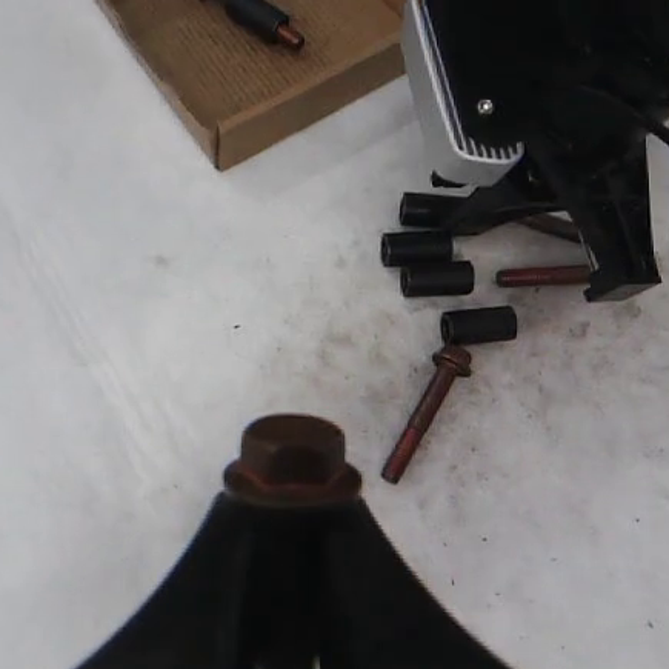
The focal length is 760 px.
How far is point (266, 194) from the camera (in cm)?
40.8
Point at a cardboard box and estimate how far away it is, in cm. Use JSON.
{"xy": [242, 93], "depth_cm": 42.9}
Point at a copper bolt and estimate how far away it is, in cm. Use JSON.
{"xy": [539, 276], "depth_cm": 39.1}
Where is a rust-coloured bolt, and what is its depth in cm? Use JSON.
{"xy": [452, 362], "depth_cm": 36.7}
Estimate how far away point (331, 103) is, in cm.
41.6
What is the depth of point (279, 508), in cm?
9.9
